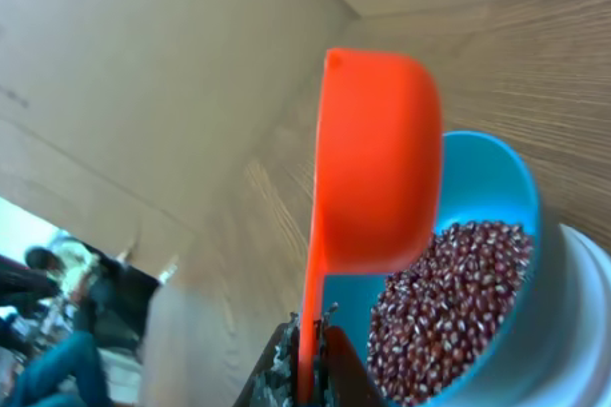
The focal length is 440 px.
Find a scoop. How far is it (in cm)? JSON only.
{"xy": [379, 150], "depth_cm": 9.5}
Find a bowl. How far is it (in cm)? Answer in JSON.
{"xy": [504, 183], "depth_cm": 25.3}
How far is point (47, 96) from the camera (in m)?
0.866
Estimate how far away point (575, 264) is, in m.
0.218
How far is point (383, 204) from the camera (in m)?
0.096
